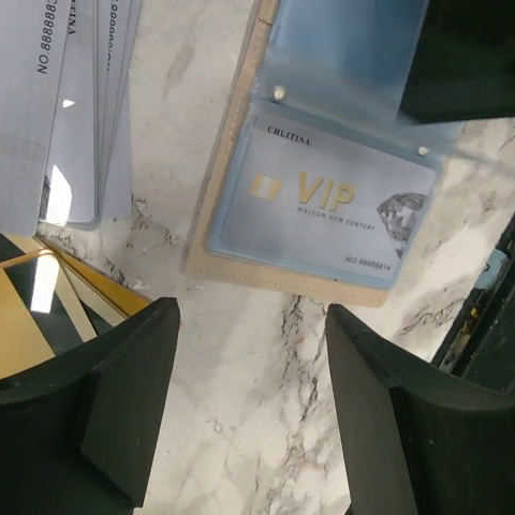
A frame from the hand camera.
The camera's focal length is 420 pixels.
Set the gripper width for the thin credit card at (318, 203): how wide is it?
2.3 inches.

